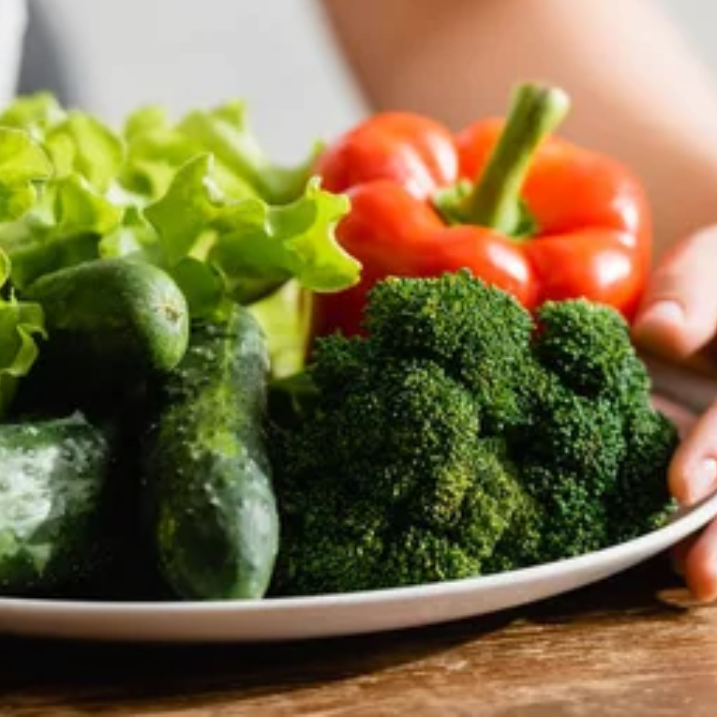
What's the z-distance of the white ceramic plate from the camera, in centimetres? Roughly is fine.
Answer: 75 centimeters, roughly.
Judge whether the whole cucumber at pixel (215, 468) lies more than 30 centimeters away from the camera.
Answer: yes
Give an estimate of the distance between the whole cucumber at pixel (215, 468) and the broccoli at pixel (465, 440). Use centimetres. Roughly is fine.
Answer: Roughly 7 centimeters in a straight line.
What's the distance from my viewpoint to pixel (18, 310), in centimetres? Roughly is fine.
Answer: Looks like 80 centimeters.
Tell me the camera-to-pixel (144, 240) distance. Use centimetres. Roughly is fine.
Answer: 86 centimeters.
